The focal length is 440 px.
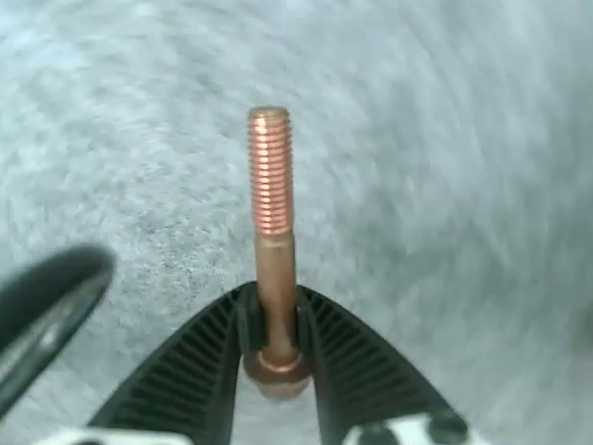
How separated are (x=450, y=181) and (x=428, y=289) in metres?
0.05

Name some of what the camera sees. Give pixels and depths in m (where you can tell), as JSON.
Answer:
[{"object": "copper bolt", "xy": [271, 233], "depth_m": 0.096}, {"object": "black cable", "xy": [37, 301]}]

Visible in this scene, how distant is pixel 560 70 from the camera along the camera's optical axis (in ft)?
0.46

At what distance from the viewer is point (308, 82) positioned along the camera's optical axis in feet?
0.49

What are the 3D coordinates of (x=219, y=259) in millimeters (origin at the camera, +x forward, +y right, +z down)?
(185, -32, 16)

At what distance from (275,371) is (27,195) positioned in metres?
0.13

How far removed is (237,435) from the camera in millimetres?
234

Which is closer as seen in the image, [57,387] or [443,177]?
[443,177]

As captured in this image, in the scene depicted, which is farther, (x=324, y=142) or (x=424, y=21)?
(x=324, y=142)

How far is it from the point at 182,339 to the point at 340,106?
0.09 meters

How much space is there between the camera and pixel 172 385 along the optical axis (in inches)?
3.53

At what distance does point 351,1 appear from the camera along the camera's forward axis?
136 mm

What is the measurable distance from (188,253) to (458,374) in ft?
0.43

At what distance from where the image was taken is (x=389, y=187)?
0.531 ft

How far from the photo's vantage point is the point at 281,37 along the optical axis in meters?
0.14

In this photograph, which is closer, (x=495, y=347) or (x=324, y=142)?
(x=324, y=142)

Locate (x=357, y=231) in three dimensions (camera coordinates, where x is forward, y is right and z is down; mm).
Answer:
(172, 24, 3)

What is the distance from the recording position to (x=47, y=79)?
0.513 ft
